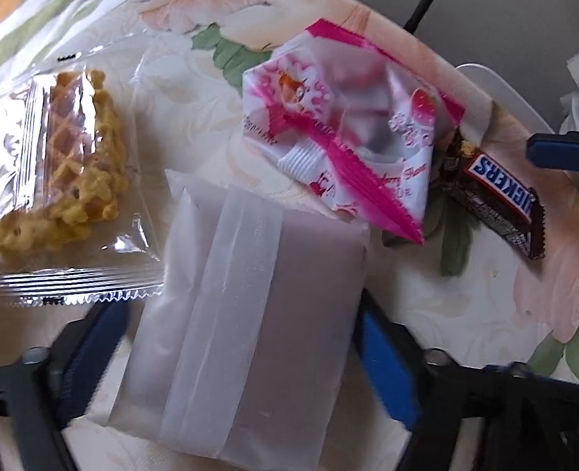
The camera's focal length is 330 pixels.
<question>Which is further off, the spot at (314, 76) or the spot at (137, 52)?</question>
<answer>The spot at (137, 52).</answer>
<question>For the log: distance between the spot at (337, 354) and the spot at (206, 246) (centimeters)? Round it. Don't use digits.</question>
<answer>Five centimetres.</answer>
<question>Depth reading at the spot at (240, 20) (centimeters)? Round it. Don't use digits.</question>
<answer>Seventeen centimetres.</answer>
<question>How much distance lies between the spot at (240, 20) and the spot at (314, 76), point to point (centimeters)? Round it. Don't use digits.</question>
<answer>Ten centimetres.</answer>
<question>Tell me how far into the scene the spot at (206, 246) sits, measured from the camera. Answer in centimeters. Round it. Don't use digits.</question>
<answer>Nine centimetres.</answer>
